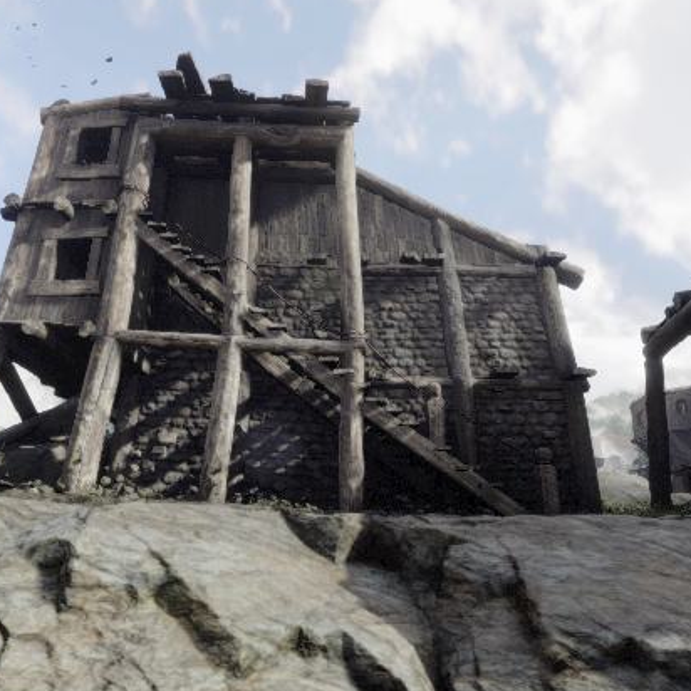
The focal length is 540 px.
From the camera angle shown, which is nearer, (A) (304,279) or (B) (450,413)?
(B) (450,413)

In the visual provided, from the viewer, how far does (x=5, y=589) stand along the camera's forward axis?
4.52 meters

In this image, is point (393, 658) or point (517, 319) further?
point (517, 319)

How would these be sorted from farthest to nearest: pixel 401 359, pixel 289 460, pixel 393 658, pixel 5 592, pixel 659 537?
1. pixel 401 359
2. pixel 289 460
3. pixel 659 537
4. pixel 393 658
5. pixel 5 592

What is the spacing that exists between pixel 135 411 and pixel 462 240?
29.2 feet

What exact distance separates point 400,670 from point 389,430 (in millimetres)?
4954

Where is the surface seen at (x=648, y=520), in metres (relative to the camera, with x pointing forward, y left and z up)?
(7.29, -3.89, -2.28)

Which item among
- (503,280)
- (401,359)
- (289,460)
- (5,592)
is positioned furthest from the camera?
(503,280)

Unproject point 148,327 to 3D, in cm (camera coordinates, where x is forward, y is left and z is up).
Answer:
(1206, 457, 41)

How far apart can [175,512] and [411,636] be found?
9.98ft

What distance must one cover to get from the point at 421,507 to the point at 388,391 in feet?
9.55

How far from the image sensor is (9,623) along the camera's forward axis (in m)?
4.25

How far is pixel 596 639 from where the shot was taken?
206 inches

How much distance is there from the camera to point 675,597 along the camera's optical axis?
5655 millimetres

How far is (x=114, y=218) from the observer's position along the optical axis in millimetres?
10868

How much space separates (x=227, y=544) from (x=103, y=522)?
138 centimetres

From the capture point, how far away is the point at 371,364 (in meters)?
12.4

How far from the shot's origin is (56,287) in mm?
10143

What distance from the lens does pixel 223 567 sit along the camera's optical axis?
5465 mm

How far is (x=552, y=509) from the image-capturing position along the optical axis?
945 centimetres

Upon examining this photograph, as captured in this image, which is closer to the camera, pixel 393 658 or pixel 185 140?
pixel 393 658

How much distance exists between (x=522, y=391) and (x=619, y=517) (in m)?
5.21

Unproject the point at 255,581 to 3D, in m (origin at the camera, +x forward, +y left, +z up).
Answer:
(5.43, 0.94, -2.43)
